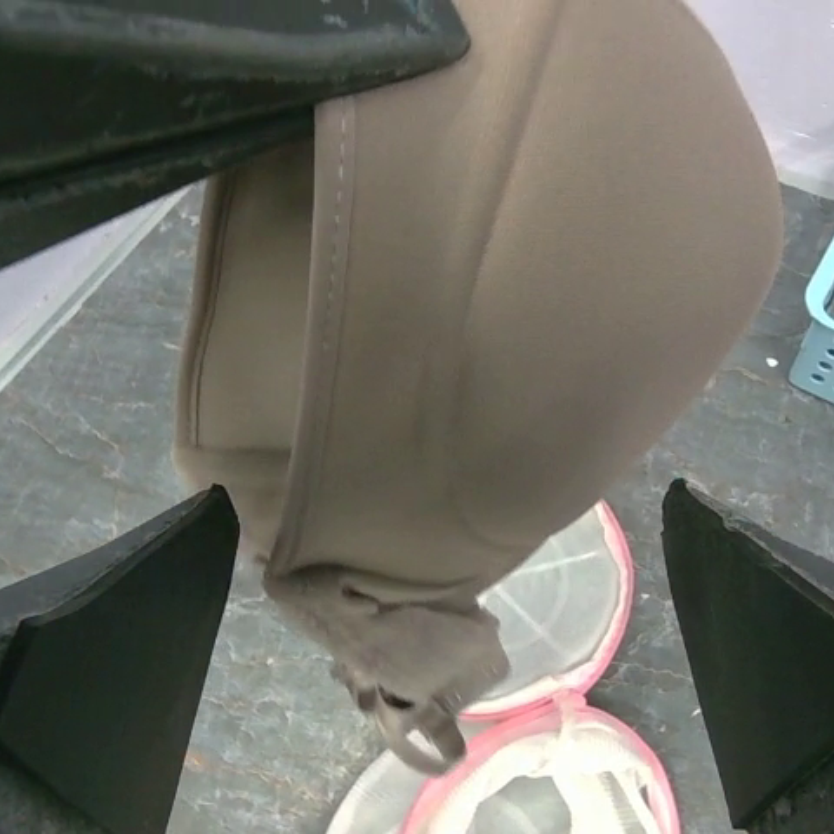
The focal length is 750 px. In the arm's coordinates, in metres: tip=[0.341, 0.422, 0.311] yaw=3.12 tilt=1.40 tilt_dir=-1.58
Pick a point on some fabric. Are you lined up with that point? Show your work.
Fabric: pixel (487, 264)
Spot straight below the gripper: (447, 503)
Offset right in the image: about 0.012 m
Offset up in the image: about 0.013 m
Image right, in the arm's axes = (cos(yaw), sin(yaw)) = (cos(3.12), sin(3.12)) = (-1.000, 0.022)
Image up, in the arm's axes = (-sin(yaw), cos(yaw)) = (-0.022, -1.000)
Move = offset right * image right + offset up * image up = 0.012 * (-1.000, 0.022) + 0.013 * (-0.022, -1.000) = (-0.012, -0.013) m
New position = tip + move = (0.341, 0.422) + (-0.012, -0.013) = (0.329, 0.409) m
Length of the move = sqrt((-0.012)^2 + (-0.013)^2) = 0.018 m
Lined up (within 0.02 m)? 0.018 < 0.02, so yes
